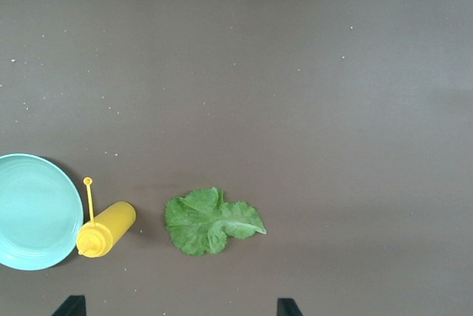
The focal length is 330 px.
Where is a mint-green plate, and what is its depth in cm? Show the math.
Position in the image: (23, 206)
Endpoints: (6, 265), (40, 157)
Size in pixels = √((40 - 6)² + (265 - 157)²) = 113 px
Physical size ≈ 19.7 cm
Distance = focal length × physical size / size in pixels = 330 × 19.7 / 113 = 57.5 cm
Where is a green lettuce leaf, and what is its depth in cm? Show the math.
Position in the image: (200, 221)
Endpoints: (170, 236), (247, 204)
Size in pixels = √((247 - 170)² + (236 - 204)²) = 83 px
Physical size ≈ 14.1 cm
Distance = focal length × physical size / size in pixels = 330 × 14.1 / 83 = 56.1 cm
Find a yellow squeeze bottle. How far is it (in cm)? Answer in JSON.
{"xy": [105, 229], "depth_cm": 41.9}
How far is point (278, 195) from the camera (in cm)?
54.9
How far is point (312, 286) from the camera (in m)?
0.57
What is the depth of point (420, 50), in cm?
51.0
